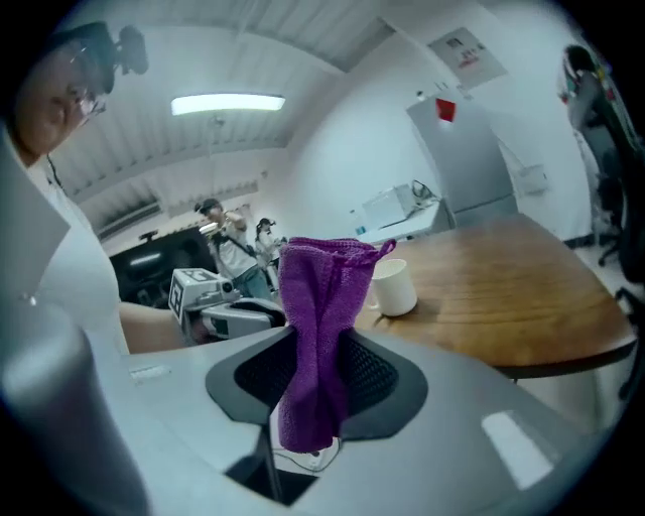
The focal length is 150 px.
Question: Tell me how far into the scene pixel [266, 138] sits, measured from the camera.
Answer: About 2.414 m

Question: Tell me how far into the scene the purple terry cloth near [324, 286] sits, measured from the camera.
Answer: About 0.096 m

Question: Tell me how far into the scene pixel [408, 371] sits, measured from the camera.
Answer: About 0.049 m

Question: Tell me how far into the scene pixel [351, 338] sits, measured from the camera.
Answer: About 0.082 m

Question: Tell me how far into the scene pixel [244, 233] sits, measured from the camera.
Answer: About 1.424 m

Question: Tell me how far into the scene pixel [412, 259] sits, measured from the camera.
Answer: About 0.479 m

